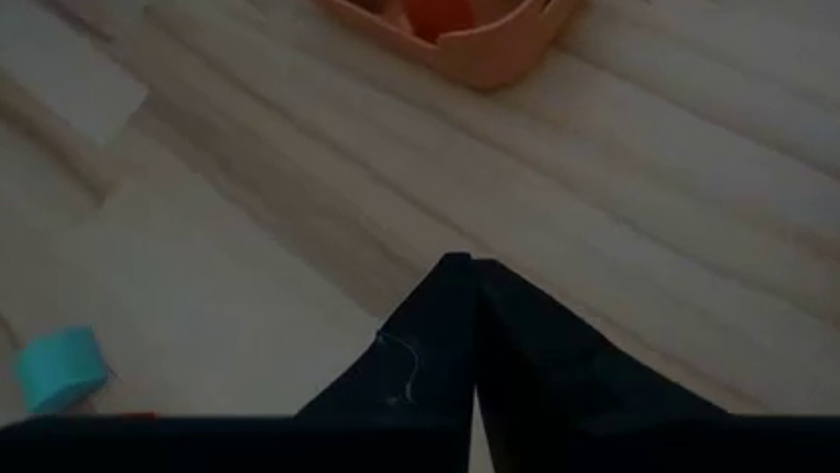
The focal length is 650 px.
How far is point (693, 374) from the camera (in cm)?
23.1
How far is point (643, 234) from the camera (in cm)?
25.6
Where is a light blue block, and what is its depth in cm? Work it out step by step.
Location: (60, 368)
Edges: (50, 336), (72, 404)
Span in pixels = sqrt((72 - 50)^2 + (404 - 336)^2) = 71 px
Actual span: about 3.2 cm
Depth = focal length * actual span / span in pixels = 650 * 3.2 / 71 = 29.3 cm
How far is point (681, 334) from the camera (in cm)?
23.8
